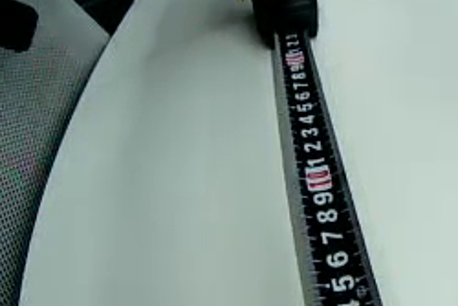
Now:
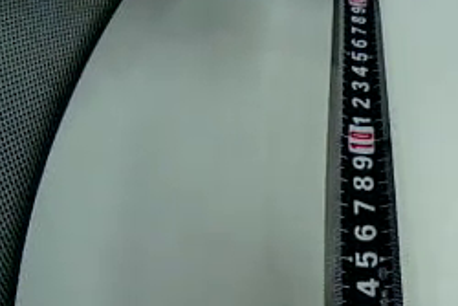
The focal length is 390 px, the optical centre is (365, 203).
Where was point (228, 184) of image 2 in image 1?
[200, 238]
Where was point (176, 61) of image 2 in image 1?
[139, 139]
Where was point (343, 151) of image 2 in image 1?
[303, 191]
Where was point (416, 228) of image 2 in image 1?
[382, 244]
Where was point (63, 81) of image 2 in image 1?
[37, 173]
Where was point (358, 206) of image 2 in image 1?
[326, 236]
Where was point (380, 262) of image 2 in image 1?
[356, 283]
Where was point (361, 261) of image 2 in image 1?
[338, 285]
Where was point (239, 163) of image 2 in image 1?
[208, 219]
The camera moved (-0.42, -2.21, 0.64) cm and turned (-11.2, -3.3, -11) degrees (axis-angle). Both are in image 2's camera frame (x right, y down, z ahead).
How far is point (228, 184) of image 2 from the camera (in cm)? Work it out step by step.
Match in image 1: (200, 238)
Lens distortion: too large to triangulate
Depth by eye ≈ 16.4 cm
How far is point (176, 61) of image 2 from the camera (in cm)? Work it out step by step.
Match in image 1: (139, 139)
Lens distortion: too large to triangulate
Depth by eye ≈ 19.8 cm
